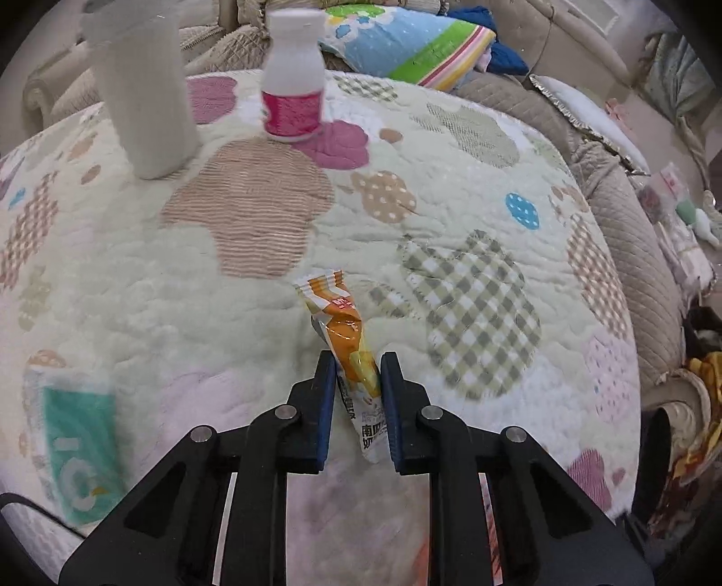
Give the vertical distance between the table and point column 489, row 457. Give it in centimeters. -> 6.9 centimeters
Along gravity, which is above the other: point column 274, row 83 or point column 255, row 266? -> point column 274, row 83
